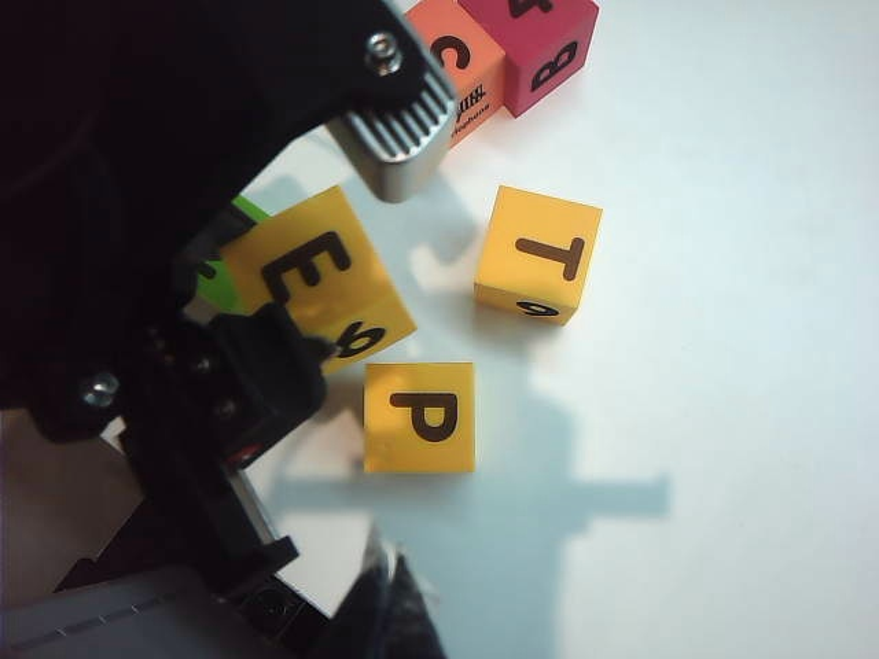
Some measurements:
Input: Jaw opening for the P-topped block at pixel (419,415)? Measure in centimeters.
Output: Probably around 5.0 centimeters.
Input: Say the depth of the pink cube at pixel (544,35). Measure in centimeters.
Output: Estimated at 31.1 centimeters.
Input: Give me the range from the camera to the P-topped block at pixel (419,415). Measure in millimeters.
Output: Around 285 millimeters.
